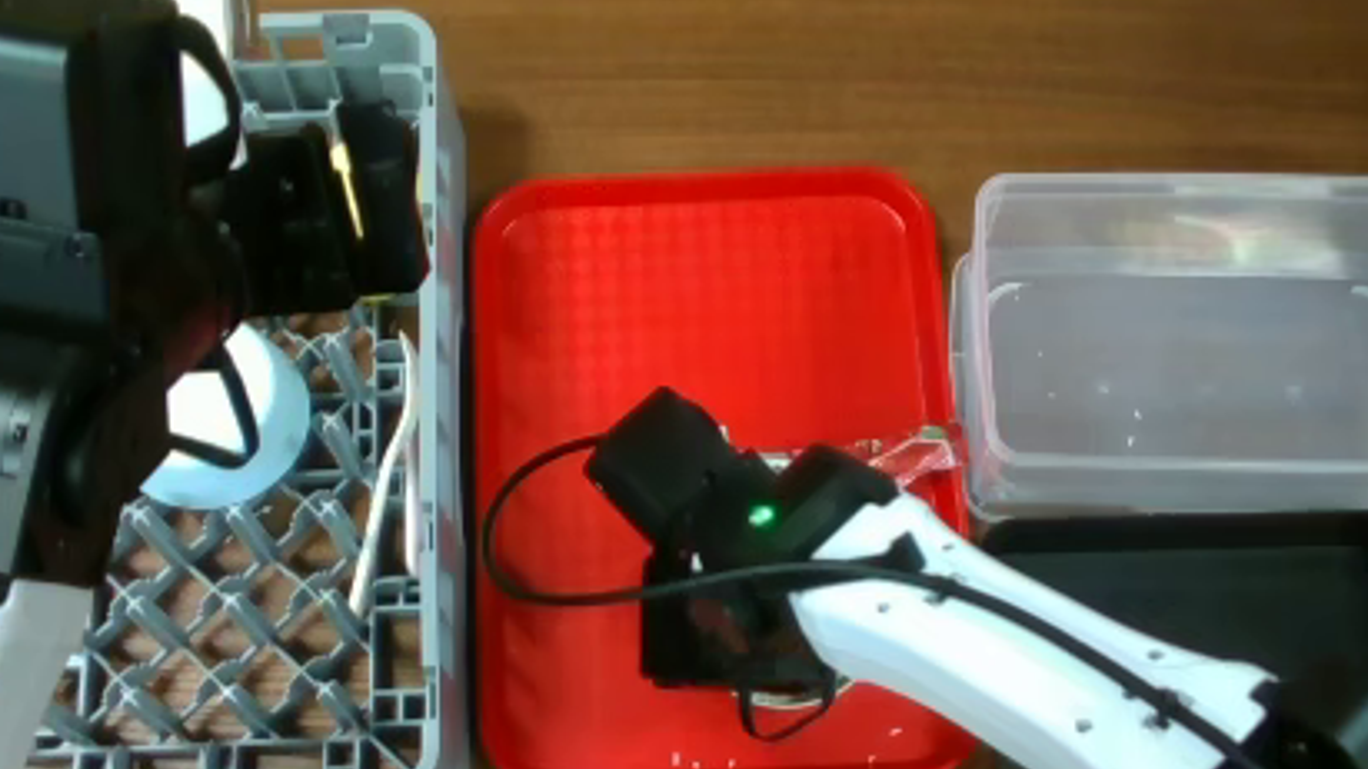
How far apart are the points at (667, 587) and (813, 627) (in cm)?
19.9
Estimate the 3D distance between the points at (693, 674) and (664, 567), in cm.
5.7
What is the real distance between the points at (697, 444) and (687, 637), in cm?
13.9
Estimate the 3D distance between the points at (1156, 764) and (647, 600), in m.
0.351
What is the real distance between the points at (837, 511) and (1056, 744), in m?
0.139
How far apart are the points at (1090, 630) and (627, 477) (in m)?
0.245
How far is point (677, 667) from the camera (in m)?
0.769
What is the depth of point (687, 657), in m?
0.770
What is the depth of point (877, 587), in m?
0.558
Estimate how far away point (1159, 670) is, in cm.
48.4
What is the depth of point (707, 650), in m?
0.756
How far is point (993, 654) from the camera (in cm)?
51.8
